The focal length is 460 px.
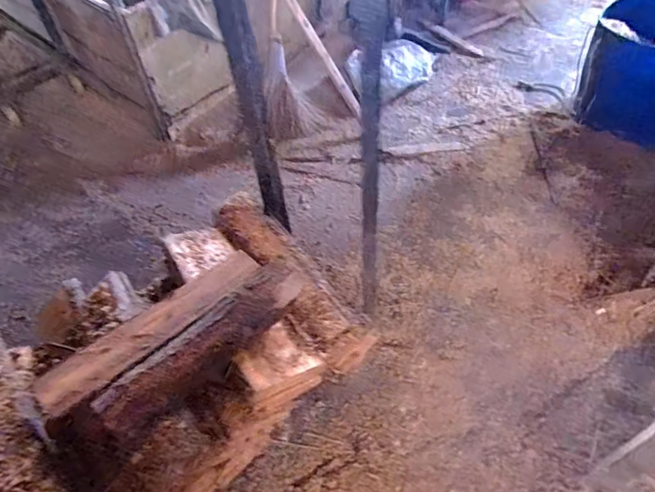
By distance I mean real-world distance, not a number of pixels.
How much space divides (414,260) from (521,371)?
0.504m

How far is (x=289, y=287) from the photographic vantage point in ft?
3.509

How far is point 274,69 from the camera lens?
206.4 cm

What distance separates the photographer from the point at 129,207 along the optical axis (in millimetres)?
1805

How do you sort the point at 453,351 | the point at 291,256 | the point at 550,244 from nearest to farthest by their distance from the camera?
the point at 291,256
the point at 453,351
the point at 550,244

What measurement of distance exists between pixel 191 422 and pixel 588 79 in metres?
2.168

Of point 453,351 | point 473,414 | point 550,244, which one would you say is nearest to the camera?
point 473,414

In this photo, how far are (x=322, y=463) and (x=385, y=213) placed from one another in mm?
910

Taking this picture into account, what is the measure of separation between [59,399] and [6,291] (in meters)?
1.258

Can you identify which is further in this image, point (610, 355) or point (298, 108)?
point (298, 108)

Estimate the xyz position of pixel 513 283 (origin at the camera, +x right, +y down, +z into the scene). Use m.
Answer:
(0.631, 0.126, 1.563)

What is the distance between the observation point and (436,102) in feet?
7.543

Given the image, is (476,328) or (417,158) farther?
(417,158)

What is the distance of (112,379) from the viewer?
2.911 ft

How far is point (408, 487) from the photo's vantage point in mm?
1200

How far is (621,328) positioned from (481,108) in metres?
1.248

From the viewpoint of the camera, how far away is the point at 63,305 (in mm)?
1036

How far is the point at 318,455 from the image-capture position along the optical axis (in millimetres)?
1263

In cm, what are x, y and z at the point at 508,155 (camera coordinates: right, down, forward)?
(78.4, -39.1, 200.0)

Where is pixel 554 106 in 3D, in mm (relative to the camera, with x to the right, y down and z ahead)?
(1099, -678, 2232)

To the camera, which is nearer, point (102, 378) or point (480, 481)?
point (102, 378)

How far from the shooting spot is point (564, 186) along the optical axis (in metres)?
1.869

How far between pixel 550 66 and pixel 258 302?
2.254 m
